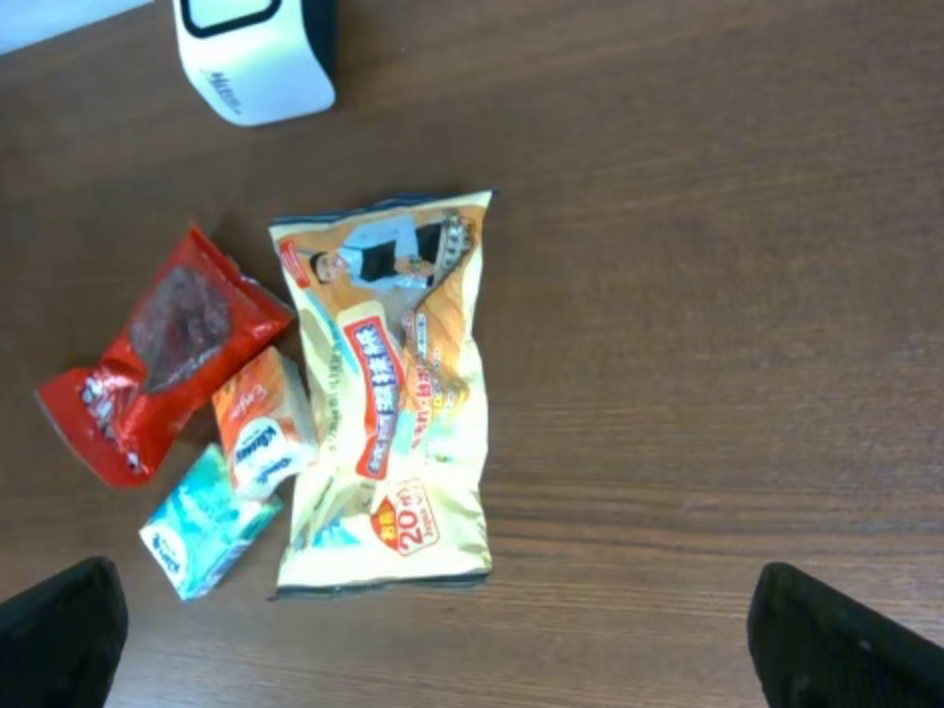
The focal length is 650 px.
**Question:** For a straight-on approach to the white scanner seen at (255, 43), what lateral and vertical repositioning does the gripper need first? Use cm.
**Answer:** Left 11.0 cm / up 8.3 cm

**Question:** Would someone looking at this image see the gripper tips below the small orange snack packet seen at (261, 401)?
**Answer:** Yes

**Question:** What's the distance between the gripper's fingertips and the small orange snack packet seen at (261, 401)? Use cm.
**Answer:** About 27.6 cm

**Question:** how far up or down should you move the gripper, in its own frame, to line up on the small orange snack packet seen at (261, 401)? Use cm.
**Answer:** Down 9.7 cm

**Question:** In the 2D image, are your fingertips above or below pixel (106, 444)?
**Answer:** Below

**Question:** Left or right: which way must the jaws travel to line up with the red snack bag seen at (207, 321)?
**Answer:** Left

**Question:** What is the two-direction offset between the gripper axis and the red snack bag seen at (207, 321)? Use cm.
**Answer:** Left 13.9 cm / down 7.1 cm

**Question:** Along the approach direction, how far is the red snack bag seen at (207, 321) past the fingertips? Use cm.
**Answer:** About 29.3 cm

